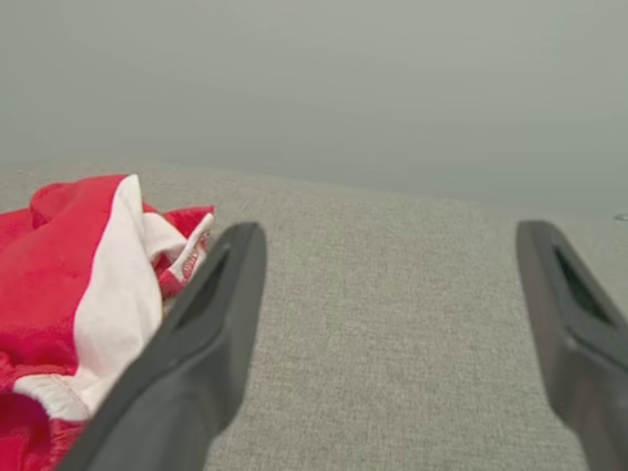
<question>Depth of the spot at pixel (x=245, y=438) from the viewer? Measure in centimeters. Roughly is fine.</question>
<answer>It's 27 cm away.</answer>
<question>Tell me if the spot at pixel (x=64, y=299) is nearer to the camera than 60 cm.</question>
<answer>yes</answer>
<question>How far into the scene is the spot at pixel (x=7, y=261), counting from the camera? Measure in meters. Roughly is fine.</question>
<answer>Around 0.30 m.</answer>
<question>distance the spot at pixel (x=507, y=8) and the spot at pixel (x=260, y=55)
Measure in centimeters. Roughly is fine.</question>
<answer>Estimated: 28 cm.</answer>
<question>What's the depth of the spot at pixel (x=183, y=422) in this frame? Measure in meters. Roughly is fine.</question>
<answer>0.08 m.</answer>
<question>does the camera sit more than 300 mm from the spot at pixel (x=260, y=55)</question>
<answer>yes</answer>
